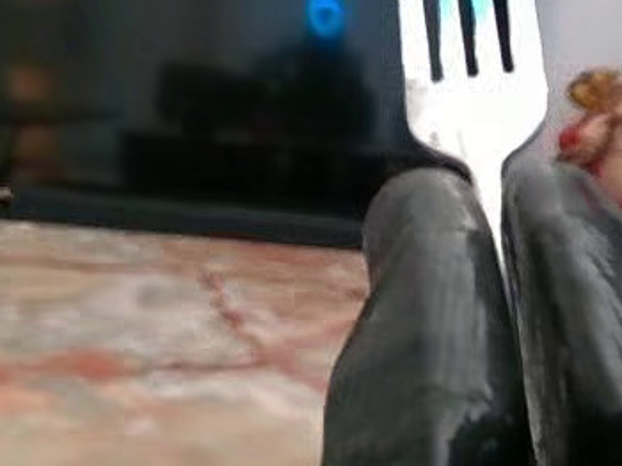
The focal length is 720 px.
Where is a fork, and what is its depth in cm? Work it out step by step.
Location: (477, 118)
Endpoints: (406, 85), (544, 73)
Apparent size = sqrt((544 - 406)**2 + (85 - 73)**2) = 139 px
Real size ~ 2.2 cm
Depth = focal length * real size / apparent size = 720 * 2.2 / 139 = 11.4 cm
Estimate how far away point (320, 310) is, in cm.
66.8
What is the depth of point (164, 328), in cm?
58.6
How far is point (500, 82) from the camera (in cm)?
11.3
